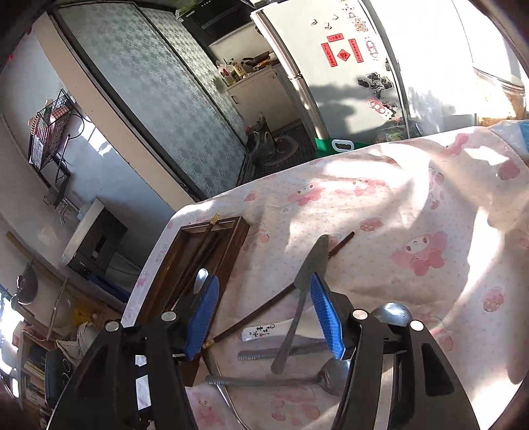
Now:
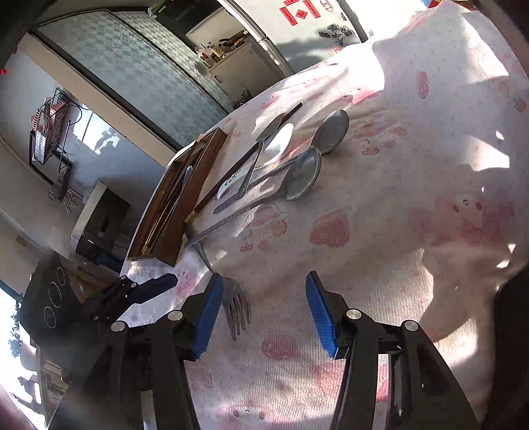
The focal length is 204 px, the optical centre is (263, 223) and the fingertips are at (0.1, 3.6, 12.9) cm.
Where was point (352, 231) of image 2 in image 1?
out of view
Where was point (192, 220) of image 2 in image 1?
[210, 347]
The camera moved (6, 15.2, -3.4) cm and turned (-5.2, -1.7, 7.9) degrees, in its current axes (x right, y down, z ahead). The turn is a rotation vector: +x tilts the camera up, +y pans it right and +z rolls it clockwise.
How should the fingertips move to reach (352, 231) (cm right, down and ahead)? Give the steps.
Match in image 1: out of view, so can't triangulate
Estimated depth ≈ 12.6 cm
Right of the camera ≈ 5.9 cm
Down from the camera ≈ 0.5 cm
From the fingertips = (right, down, depth) - fingertips = (5.9, 0.5, 12.6) - (0.1, 3.6, 12.9) = (5.8, -3.1, -0.3) cm
Is that point where the fingertips would close? no
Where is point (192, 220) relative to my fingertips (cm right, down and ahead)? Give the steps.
Match in image 1: (210, 347)
Lens distortion: too large to triangulate
Estimated depth ≈ 27.5 cm
Right of the camera ≈ -10.1 cm
Down from the camera ≈ -0.3 cm
From the fingertips = (right, down, depth) - fingertips = (-10.1, -0.3, 27.5) - (0.1, 3.6, 12.9) = (-10.2, -3.9, 14.6) cm
Is that point where the fingertips would close? no
